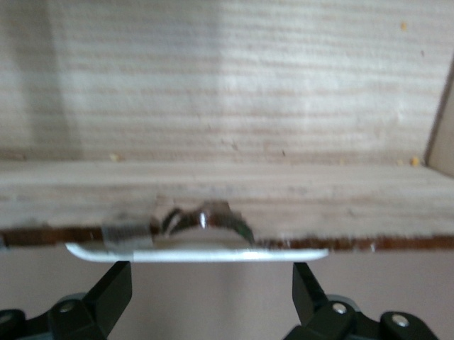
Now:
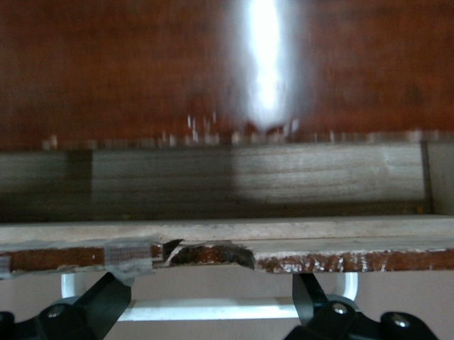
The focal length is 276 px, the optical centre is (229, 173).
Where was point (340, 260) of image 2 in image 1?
moved
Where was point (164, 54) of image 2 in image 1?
out of view
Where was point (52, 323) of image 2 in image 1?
on the gripper
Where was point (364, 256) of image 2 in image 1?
moved
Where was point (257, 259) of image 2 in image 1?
moved
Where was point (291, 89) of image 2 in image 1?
out of view
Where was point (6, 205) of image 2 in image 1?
out of view
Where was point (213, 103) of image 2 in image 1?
out of view
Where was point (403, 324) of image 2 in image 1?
on the gripper
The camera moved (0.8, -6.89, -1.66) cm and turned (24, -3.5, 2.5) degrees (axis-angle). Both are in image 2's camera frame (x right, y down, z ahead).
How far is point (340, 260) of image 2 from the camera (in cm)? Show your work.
Match in image 1: it moved, so can't triangulate
Depth ≈ 9.8 cm
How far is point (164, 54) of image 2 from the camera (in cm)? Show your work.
Match in image 1: out of view, so can't triangulate
Depth ≈ 10.8 cm
